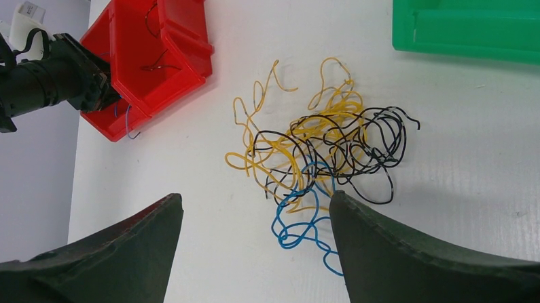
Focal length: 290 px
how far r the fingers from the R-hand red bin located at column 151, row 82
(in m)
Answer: 0.346 m.
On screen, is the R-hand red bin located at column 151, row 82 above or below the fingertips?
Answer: Above.
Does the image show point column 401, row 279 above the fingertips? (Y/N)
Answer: N.
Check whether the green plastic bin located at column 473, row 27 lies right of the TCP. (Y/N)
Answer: Y.
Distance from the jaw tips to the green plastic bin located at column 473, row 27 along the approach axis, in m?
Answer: 0.094 m.
